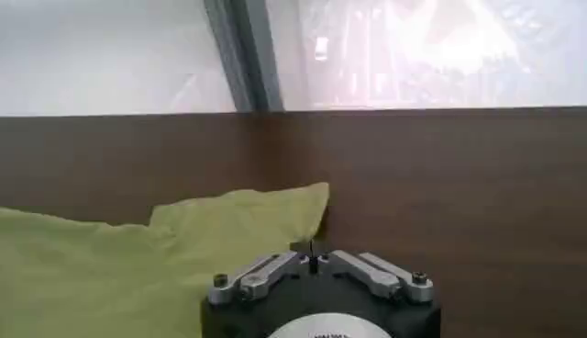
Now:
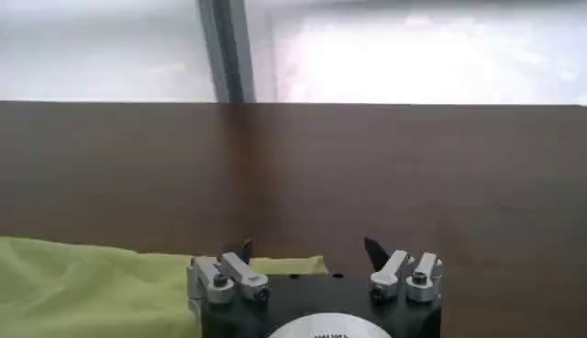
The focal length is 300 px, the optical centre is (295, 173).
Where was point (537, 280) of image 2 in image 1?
out of view
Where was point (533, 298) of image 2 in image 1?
out of view
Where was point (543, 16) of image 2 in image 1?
out of view
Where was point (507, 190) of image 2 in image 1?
out of view
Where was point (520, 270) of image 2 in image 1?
out of view
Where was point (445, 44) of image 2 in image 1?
[505, 90]
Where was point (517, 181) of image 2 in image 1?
out of view
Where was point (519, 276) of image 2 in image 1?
out of view
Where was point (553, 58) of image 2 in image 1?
out of view
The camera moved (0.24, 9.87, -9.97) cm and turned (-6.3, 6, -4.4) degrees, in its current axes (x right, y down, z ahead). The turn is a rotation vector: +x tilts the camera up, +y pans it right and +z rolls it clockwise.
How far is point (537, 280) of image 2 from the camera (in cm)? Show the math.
Match in image 1: out of view, so can't triangulate
Depth by eye ~ 28.8 cm
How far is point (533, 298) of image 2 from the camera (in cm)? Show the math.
Match in image 1: out of view, so can't triangulate
Depth by eye ~ 27.1 cm
